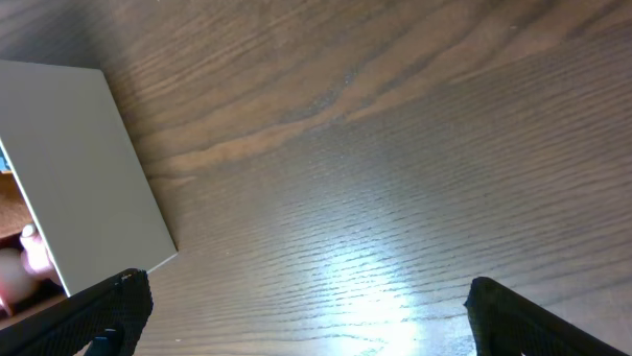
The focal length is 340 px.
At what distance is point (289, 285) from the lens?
292mm

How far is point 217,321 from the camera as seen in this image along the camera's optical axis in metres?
0.324

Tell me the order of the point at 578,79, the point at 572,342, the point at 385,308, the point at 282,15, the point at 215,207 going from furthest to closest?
1. the point at 215,207
2. the point at 385,308
3. the point at 282,15
4. the point at 578,79
5. the point at 572,342

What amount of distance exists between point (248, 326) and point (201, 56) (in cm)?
24.3

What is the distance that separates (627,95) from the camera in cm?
20.1

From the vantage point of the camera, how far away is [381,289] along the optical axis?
269mm

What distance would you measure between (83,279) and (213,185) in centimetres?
11.6

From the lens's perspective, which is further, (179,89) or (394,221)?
(179,89)

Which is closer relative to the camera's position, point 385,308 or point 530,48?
point 530,48

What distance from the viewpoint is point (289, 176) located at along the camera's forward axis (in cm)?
27.1

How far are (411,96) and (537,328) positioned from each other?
7.35 inches

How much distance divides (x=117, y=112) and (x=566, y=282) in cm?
38.1

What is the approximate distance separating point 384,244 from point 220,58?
19.4cm

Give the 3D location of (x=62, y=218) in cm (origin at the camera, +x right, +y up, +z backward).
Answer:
(-17.7, -2.8, -22.9)

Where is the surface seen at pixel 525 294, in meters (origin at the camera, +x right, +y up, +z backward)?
(0.147, -0.082, -0.240)

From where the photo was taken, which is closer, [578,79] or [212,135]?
[578,79]

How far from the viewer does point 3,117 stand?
0.702 feet

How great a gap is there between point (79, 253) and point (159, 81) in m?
0.150

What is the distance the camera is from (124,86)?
0.298 metres

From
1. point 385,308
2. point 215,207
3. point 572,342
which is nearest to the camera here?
point 572,342

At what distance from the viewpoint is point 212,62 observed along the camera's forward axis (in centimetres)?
26.9

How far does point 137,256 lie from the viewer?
0.910 feet

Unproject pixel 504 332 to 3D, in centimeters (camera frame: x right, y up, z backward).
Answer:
(4.5, -3.7, -8.1)
